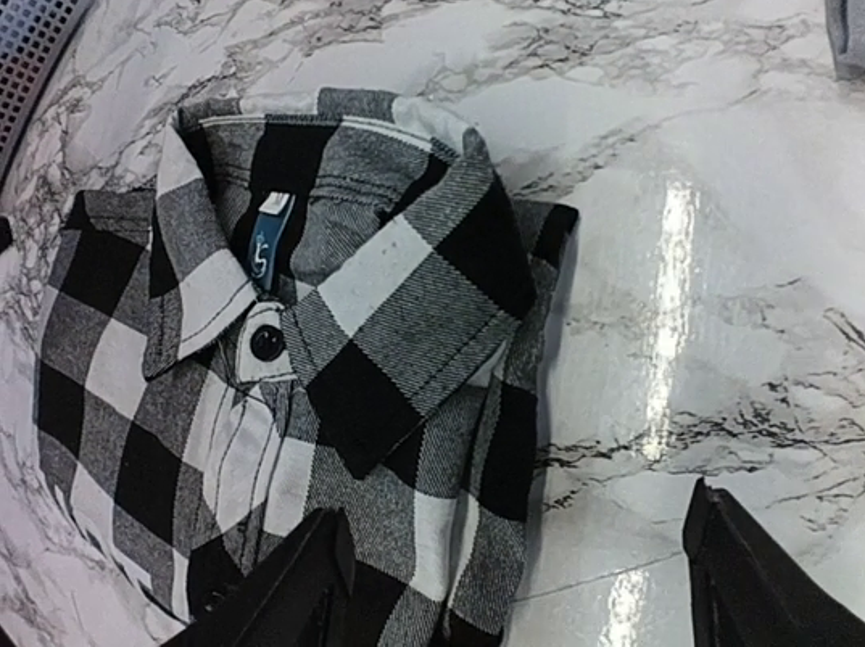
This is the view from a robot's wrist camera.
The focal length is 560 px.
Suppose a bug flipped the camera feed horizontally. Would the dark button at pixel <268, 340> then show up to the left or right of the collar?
right
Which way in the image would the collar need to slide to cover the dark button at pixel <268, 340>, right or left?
left
